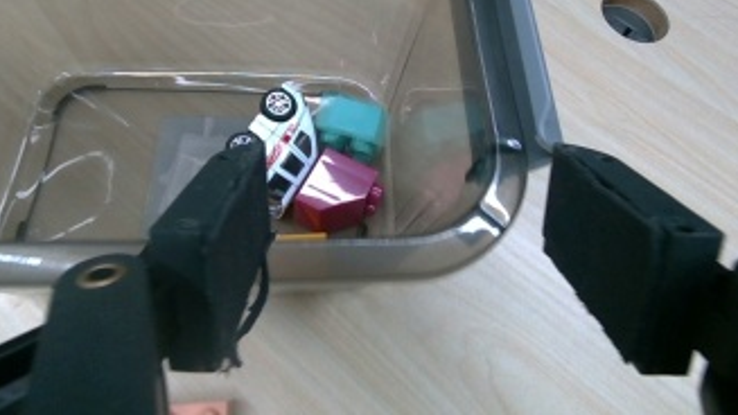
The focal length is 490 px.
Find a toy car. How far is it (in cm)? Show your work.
Position in the image: (339, 195)
Edge pixels: (323, 229), (356, 162)
Apparent span = sqrt((356 - 323)**2 + (229 - 162)**2) = 75 px
True span ~ 3.5 cm
Distance from the camera = focal length * true span / apparent span = 490 * 3.5 / 75 = 22.9 cm
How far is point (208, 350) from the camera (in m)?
0.07
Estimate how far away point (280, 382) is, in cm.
22.2
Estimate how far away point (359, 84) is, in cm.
29.7
